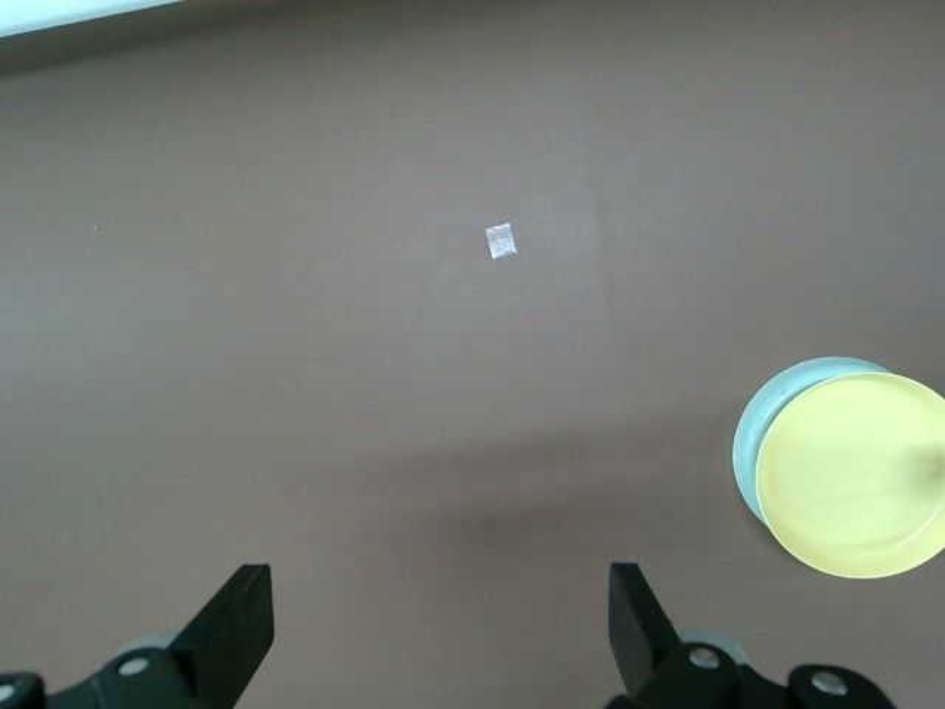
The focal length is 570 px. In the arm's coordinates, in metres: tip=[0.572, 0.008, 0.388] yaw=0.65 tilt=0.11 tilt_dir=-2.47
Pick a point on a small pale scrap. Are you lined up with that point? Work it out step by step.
Small pale scrap: pixel (499, 235)
Where the gripper would land: (511, 388)
Gap right in the image ≈ -0.008 m
Gap up in the image ≈ 0.146 m
Image right, in the arm's axes = (cos(yaw), sin(yaw)) = (cos(0.65), sin(0.65)) = (0.796, 0.605)
Image up, in the arm's axes = (-sin(yaw), cos(yaw)) = (-0.605, 0.796)
Move = gap right × image right + gap up × image up = -0.008 × (0.796, 0.605) + 0.146 × (-0.605, 0.796) = (-0.095, 0.111) m
Goal = tip + move = (0.572, 0.008) + (-0.095, 0.111) = (0.477, 0.119) m
Distance to move = √((-0.095)² + 0.111²) = 0.146 m
Lined up (within 0.02 m)? 0.146 ≥ 0.02, so no
